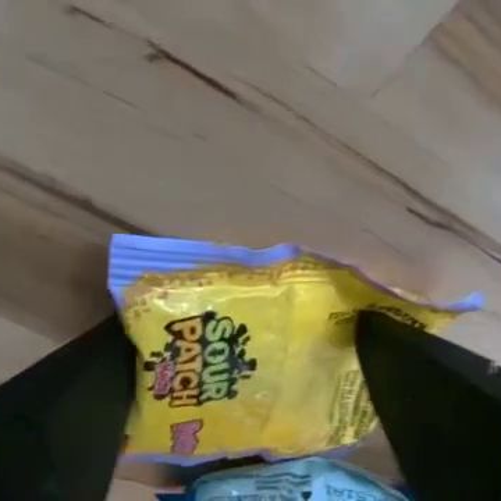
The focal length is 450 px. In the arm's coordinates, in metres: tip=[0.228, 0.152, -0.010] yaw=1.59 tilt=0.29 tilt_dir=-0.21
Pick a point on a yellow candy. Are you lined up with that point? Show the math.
Yellow candy: pixel (244, 347)
Going straight down, the gripper lands at: (255, 327)
Gap right in the picture ≈ -0.003 m
Gap up in the picture ≈ 0.006 m (measured in the arm's xy plane; from this camera angle, the point appears below the landing spot)
Picture right, in the arm's axes = (cos(yaw), sin(yaw)) = (cos(1.59), sin(1.59)) = (-0.019, 1.000)
Picture up, in the arm's axes = (-sin(yaw), cos(yaw)) = (-1.000, -0.019)
Move = gap right × picture right + gap up × picture up = -0.003 × (-0.019, 1.000) + 0.006 × (-1.000, -0.019) = (-0.006, -0.003) m
Target = tip + move = (0.228, 0.152) + (-0.006, -0.003) = (0.222, 0.149) m
Distance to move = √((-0.006)² + (-0.003)²) = 0.007 m
Lined up (within 0.02 m)? 0.007 < 0.02, so yes
